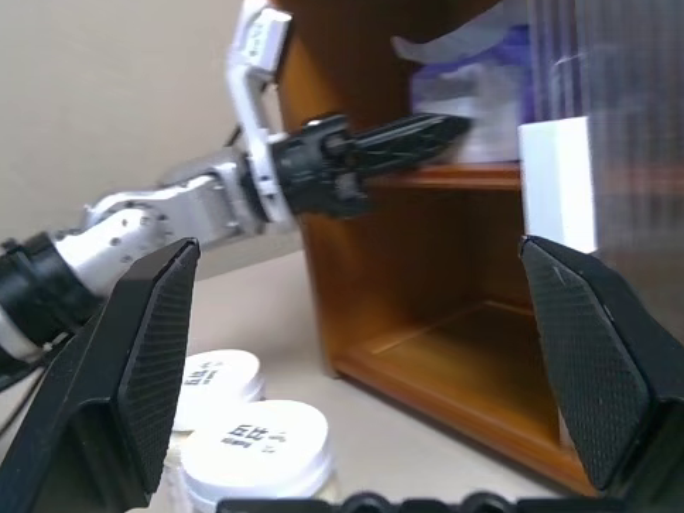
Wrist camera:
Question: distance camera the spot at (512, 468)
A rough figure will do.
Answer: 32 centimeters from the camera.

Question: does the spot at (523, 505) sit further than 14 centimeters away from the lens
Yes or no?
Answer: no

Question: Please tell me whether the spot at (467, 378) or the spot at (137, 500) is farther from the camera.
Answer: Farther: the spot at (467, 378)

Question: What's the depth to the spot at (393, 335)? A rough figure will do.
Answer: The spot at (393, 335) sits about 46 centimeters away.

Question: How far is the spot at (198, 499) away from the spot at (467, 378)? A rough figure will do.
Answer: They're about 22 centimeters apart.

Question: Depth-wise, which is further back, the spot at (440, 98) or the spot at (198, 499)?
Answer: I think the spot at (440, 98).

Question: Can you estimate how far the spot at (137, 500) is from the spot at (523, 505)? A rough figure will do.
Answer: Somewhere around 5 centimeters.

